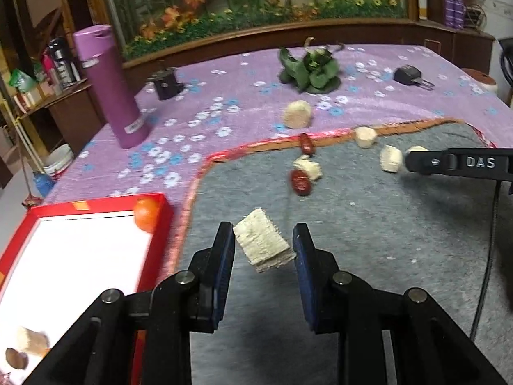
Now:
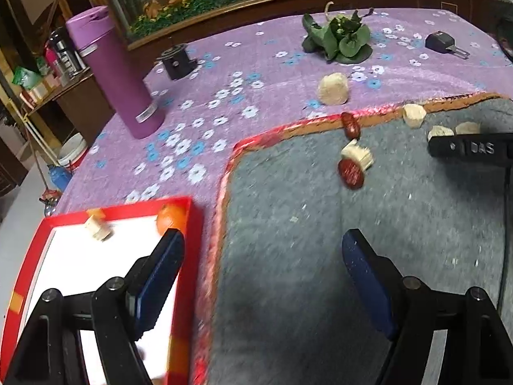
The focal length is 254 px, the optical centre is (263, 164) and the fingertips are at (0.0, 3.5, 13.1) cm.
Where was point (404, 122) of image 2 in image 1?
[355, 143]
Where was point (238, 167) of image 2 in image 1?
[206, 175]
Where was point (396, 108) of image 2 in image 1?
[351, 132]
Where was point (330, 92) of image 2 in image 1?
[293, 117]
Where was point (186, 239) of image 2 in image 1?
[157, 229]
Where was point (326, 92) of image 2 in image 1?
[290, 116]
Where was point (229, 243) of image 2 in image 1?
[191, 234]
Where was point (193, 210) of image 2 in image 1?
[165, 207]
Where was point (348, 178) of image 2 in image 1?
[296, 184]
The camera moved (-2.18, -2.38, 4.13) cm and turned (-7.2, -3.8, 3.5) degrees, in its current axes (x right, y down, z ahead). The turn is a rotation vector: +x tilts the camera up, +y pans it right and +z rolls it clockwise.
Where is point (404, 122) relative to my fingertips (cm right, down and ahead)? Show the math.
In image 1: (355, 143)
Lens distortion: too large to triangulate
Depth by eye ≈ 24.0 cm
Right of the camera ≈ 15.1 cm
Down from the camera ≈ -4.5 cm
From the fingertips = (right, down, depth) - fingertips = (15.1, -4.5, 24.0) - (0.0, 3.5, 13.1) = (15.1, -8.0, 10.9) cm
Between the fingers? no
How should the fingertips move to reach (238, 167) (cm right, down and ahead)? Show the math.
In image 1: (206, 175)
Lens distortion: small
With the camera's turn undone = (206, 175) rotated by (7.2, 3.8, -3.5) degrees = (223, 146)
Disparity in y = 146 - 167 = -21 px
Pixels from centre = 146 - 164 = -18 px
Depth = (focal length · move down - pixels from centre · move ahead) / disparity = (254 · (-2.38) - (-18) · 4.13) / (-21) = (-604.52 - (-74.34)) / (-21) = -530.18 / (-21) = 25.2 cm
Right of the camera = (x - centre x) · depth / focal length = (238 - 263) · 25.2 / 254 = -2.5 cm
Down from the camera = (y - centre y) · depth / focal length = (167 - 164) · 25.2 / 254 = 0.3 cm
From the fingertips = (right, down, depth) - fingertips = (-2.5, 0.3, 25.2) - (0.0, 3.5, 13.1) = (-2.5, -3.2, 12.1) cm
Between the fingers? no
